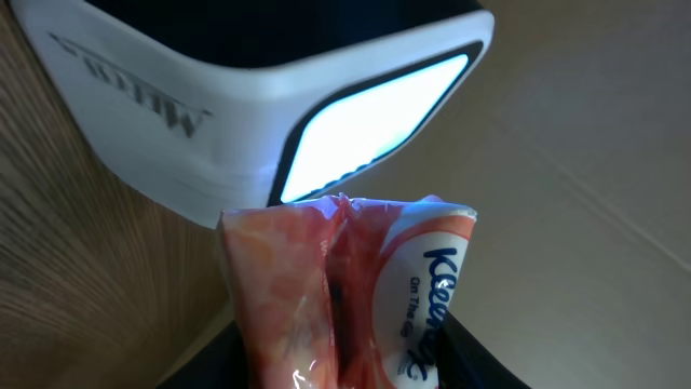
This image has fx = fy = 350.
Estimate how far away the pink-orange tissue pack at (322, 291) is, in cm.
7.4
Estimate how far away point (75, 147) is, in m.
0.121
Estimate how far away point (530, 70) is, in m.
0.268
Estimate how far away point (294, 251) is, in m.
0.074
